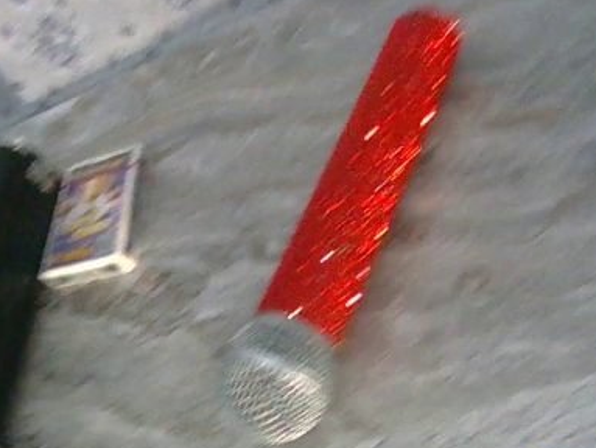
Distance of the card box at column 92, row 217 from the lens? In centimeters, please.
37.4 centimeters

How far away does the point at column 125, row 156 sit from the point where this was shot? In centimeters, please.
39.4 centimeters

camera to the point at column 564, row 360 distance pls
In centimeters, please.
24.7 centimeters

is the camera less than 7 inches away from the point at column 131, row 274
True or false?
false

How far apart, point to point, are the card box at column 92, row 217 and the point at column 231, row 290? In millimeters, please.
113 millimeters

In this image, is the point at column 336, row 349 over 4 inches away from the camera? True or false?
true

